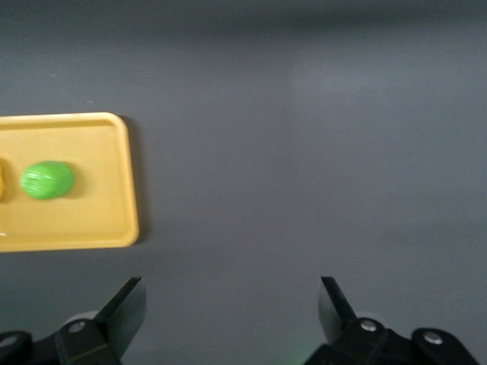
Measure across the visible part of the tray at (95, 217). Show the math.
Actual size ≈ 26.8 cm
Opposite edges: (64, 114), (69, 249)
Size in the image = √((69 − 64)² + (249 − 114)²) = 135 px
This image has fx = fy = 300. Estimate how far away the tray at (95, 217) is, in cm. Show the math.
Distance = focal length × actual size ÷ size in the image = 300 × 26.8 ÷ 135 = 59.6 cm
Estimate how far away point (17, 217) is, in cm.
60.1
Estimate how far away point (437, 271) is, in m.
0.638
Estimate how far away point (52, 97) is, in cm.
56.2
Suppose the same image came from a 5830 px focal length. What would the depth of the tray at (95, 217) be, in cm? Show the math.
Distance = focal length × actual size ÷ size in the image = 5830 × 26.8 ÷ 135 = 1157.4 cm
